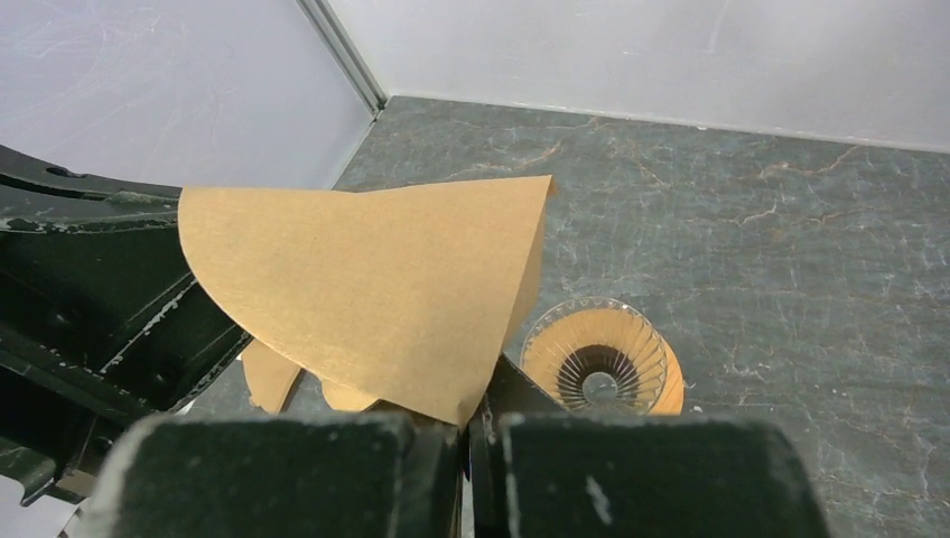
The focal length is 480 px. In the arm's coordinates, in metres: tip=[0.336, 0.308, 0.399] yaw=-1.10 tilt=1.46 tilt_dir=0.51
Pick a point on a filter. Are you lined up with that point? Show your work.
Filter: at (595, 348)
Going straight down, the gripper lands at: (466, 327)
Error right in the image ≈ 0.023 m
Error up in the image ≈ 0.085 m (as if seen from straight overhead; perspective puts the point's pixel below the landing spot)
Image right, in the arm's axes = (cos(yaw), sin(yaw)) = (cos(-1.10), sin(-1.10)) = (0.454, -0.891)
Image up, in the arm's axes = (-sin(yaw), cos(yaw)) = (0.891, 0.454)
Move = error right × image right + error up × image up = 0.023 × (0.454, -0.891) + 0.085 × (0.891, 0.454) = (0.086, 0.018) m
New position = tip + move = (0.336, 0.308) + (0.086, 0.018) = (0.422, 0.326) m
Distance to move = √(0.086² + 0.018²) = 0.088 m
Lined up (within 0.02 m)? 0.088 ≥ 0.02, so no
